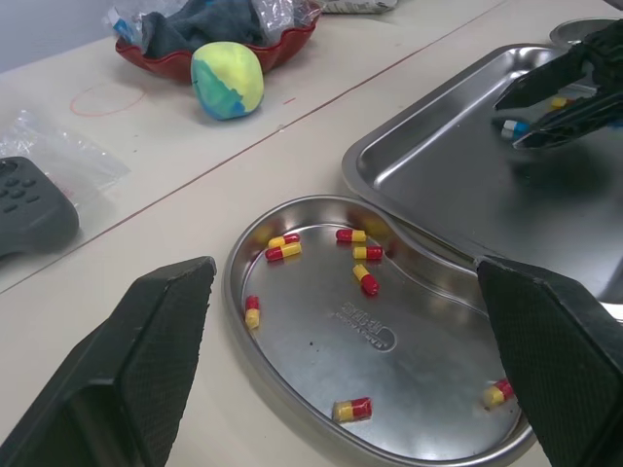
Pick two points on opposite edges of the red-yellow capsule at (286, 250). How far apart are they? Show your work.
Actual size ≈ 2.3 cm
Edges: (266, 256), (301, 247)
Size in pixels = √((301 − 266)² + (256 − 247)²) = 36 px
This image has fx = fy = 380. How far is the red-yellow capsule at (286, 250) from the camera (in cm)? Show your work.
Depth = focal length × actual size ÷ size in pixels = 380 × 2.3 ÷ 36 = 24.3 cm
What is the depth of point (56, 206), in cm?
24.0
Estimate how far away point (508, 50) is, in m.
0.388
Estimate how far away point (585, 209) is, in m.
0.252
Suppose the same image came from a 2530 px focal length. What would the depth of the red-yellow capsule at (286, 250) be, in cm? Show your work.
Depth = focal length × actual size ÷ size in pixels = 2530 × 2.3 ÷ 36 = 161.6 cm
